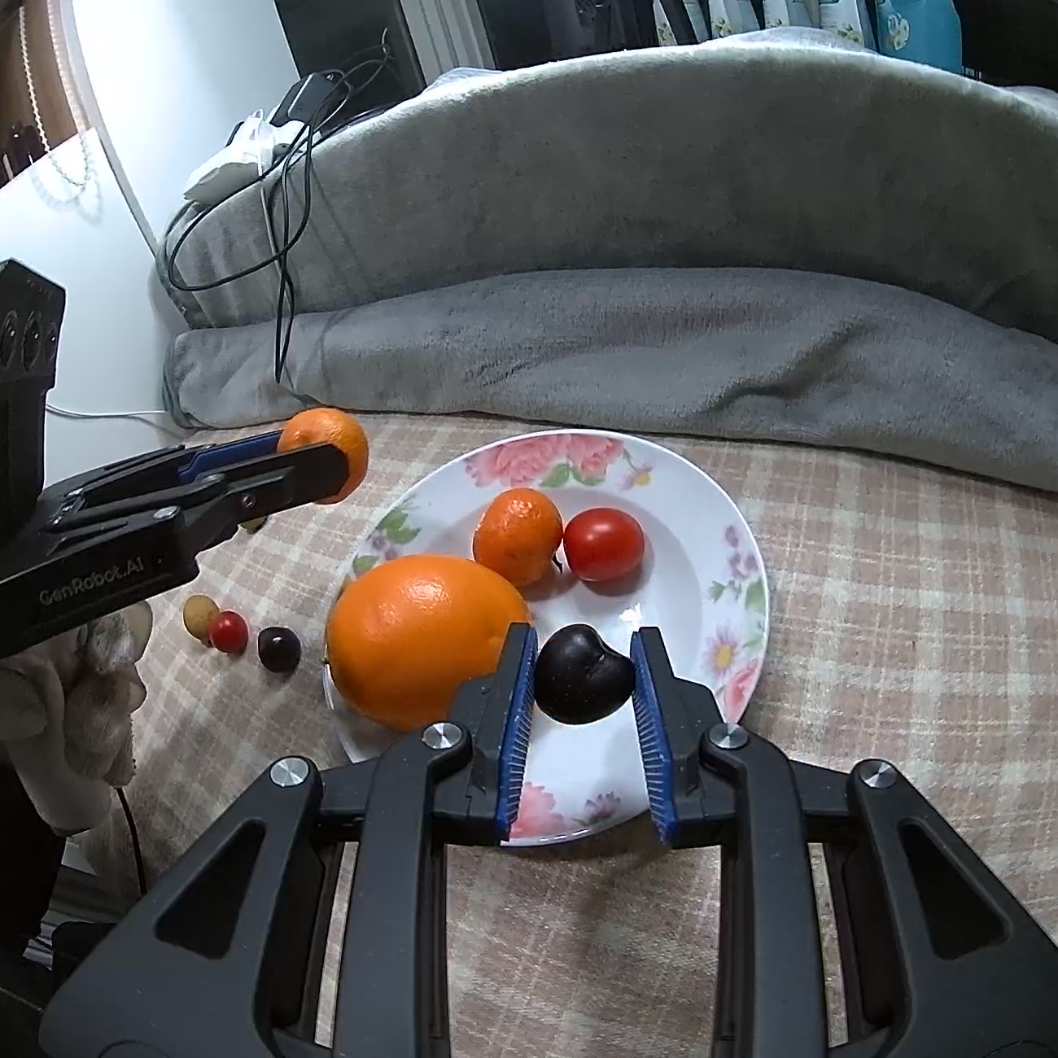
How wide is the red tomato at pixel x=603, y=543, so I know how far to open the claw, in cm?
Approximately 3.3cm.
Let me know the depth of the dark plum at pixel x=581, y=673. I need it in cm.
Approximately 10.7cm.
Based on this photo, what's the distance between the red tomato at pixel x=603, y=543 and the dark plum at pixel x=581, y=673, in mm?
Approximately 94mm.
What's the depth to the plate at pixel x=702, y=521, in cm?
Approximately 19.7cm.
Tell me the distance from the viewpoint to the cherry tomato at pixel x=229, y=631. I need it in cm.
Approximately 22.7cm.
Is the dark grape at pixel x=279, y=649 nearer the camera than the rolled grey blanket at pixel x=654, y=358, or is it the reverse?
The dark grape.
